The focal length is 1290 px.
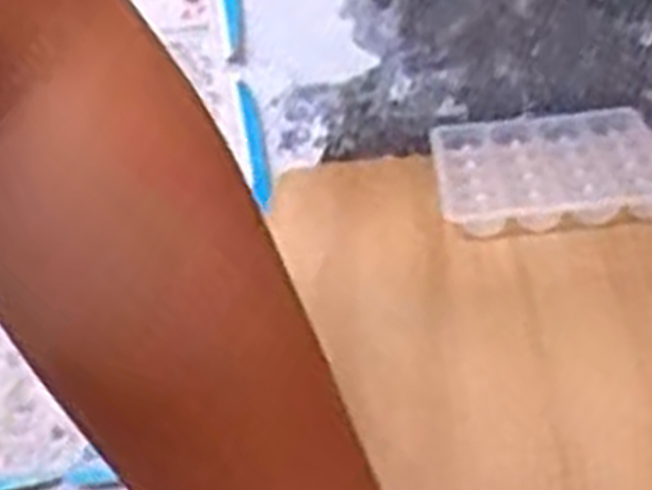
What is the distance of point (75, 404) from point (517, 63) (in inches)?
25.54

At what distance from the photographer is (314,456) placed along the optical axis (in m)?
0.422

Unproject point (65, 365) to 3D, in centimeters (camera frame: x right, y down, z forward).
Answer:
(-8.3, 3.9, 43.3)

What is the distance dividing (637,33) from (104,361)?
26.18 inches

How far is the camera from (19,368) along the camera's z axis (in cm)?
113.1

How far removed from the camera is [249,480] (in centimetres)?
42.2

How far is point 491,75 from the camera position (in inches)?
40.13

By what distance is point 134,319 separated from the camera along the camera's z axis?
42.4 cm

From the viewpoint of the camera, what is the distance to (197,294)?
42.2 cm

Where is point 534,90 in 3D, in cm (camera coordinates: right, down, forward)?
(16.4, -12.1, 101.0)

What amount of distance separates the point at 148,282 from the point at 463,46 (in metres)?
0.655

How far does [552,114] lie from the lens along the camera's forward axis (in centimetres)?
100.5

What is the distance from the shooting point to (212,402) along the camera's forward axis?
0.425 m

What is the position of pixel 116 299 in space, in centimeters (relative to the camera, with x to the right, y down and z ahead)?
(-6.5, 1.8, 42.3)

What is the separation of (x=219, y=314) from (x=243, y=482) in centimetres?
5.5

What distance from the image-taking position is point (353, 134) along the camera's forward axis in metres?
1.043
